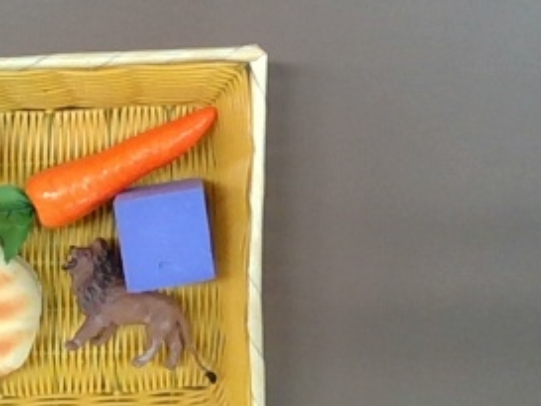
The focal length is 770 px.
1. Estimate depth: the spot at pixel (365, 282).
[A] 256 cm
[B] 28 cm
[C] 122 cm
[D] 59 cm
D
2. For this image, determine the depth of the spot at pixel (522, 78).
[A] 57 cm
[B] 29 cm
A
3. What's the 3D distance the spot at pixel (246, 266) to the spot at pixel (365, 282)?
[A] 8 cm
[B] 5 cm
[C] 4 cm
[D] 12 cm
D
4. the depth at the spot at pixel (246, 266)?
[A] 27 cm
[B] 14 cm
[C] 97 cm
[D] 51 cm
D
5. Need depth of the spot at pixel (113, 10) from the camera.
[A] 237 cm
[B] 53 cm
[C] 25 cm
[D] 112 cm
B
